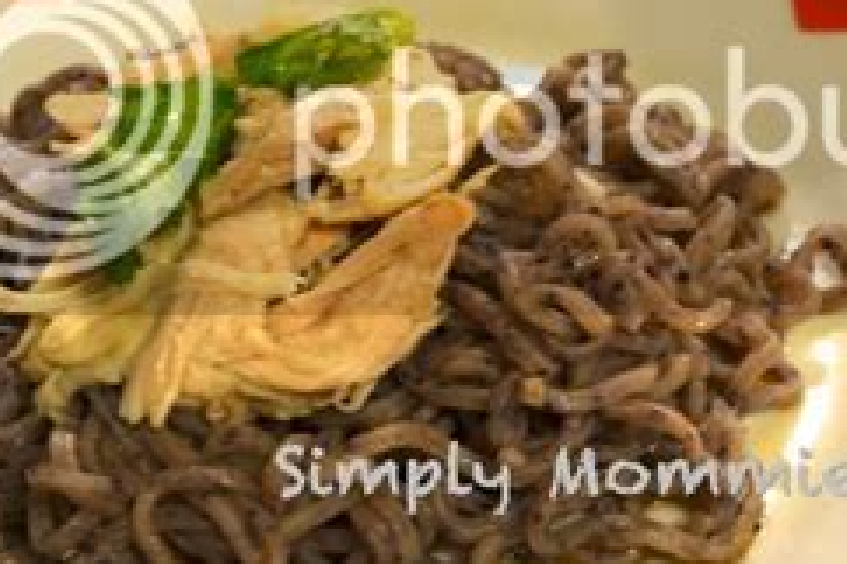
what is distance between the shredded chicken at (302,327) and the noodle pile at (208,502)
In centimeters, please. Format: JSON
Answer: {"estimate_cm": 2.9}
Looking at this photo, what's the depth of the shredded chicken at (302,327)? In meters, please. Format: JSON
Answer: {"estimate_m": 0.425}
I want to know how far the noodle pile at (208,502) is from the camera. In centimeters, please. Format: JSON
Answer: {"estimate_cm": 41.8}
